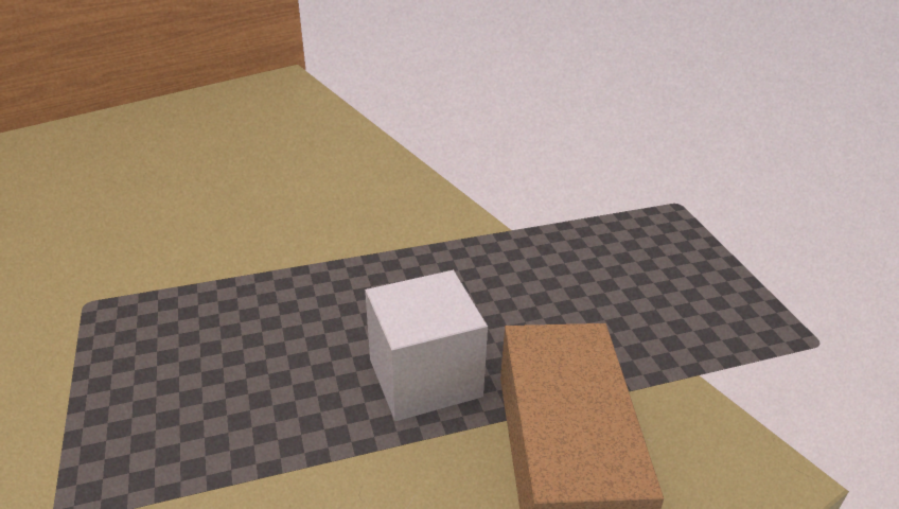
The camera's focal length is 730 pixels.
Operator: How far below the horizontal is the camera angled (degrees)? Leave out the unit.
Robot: 37
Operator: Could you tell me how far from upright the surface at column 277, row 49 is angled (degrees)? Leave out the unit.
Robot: 0
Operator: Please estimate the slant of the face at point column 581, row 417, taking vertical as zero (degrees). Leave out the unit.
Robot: 90
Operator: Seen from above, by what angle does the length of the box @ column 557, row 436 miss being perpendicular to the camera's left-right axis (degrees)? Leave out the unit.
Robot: 4
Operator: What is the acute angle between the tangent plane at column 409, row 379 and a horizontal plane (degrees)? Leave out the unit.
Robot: 90
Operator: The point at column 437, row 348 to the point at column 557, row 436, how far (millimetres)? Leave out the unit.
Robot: 103
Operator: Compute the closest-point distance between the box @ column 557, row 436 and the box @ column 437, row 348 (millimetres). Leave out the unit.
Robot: 15
